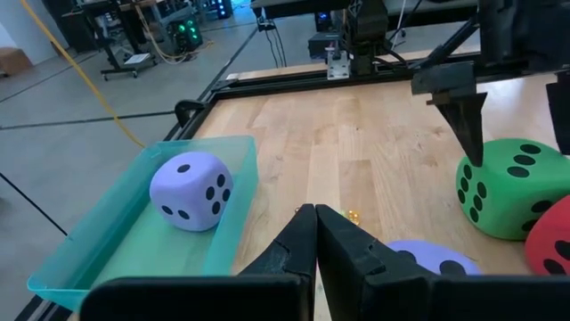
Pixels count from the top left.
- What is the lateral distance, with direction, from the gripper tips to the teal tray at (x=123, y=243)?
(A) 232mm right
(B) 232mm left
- (B)
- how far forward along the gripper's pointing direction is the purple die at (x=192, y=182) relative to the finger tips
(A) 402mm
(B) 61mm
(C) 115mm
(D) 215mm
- (D)
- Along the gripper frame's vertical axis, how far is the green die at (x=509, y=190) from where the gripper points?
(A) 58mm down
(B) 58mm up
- (A)
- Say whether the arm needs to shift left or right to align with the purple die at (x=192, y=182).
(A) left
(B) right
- (A)
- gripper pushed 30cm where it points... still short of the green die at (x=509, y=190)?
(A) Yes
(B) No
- (B)
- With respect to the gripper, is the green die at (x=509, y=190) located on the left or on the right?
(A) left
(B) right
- (B)
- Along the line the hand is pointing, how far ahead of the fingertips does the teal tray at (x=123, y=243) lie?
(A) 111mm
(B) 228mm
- (B)
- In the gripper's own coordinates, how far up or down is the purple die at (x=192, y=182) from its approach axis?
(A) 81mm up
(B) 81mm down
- (B)
